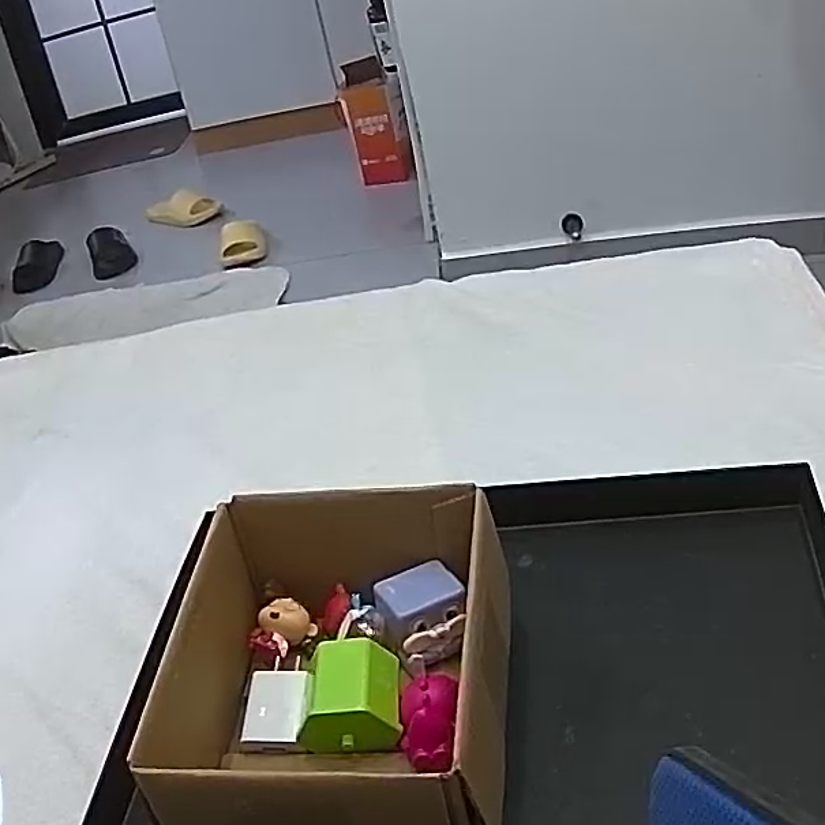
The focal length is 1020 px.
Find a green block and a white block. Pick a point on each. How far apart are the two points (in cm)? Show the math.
Green block: pixel (352, 697), depth ≈ 48.2 cm
White block: pixel (274, 708), depth ≈ 52.0 cm
Offset in the image plane ≈ 4.1 cm
Depth offset = 52.0 − 48.2 = 3.8 cm
Total distance = √(offset in the image plane² + depth offset²) = √(4.1² + 3.8²) = 5.6 cm
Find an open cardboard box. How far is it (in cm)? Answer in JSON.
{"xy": [293, 810], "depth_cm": 41.3}
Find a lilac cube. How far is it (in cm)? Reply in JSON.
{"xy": [415, 599], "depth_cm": 52.4}
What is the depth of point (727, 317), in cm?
75.6
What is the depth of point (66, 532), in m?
0.745
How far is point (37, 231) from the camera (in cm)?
261.0
